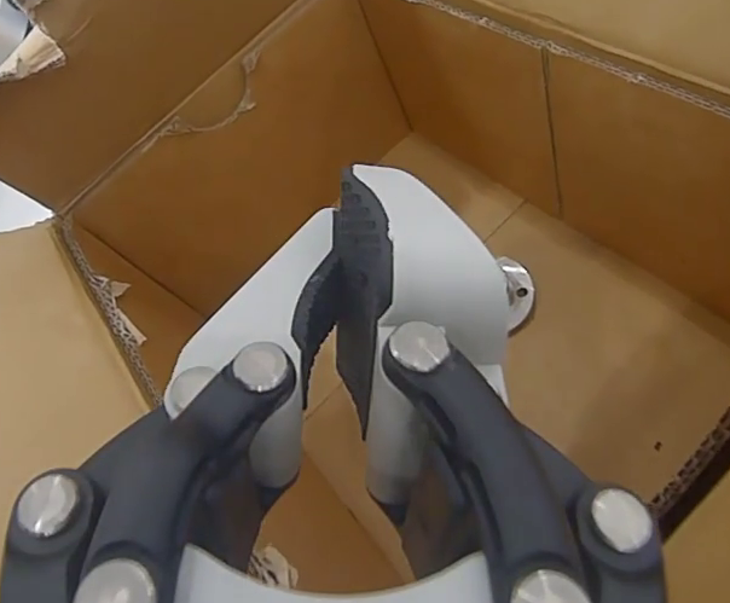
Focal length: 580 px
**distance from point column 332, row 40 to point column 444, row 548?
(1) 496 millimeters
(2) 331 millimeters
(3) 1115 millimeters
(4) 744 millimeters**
2

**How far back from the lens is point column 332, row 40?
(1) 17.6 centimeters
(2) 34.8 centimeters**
2

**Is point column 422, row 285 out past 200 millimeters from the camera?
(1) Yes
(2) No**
2

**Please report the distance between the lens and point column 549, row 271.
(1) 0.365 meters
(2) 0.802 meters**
1

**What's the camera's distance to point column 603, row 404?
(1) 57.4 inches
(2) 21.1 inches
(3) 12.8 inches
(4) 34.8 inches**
3

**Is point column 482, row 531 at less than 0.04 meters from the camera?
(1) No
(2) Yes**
1

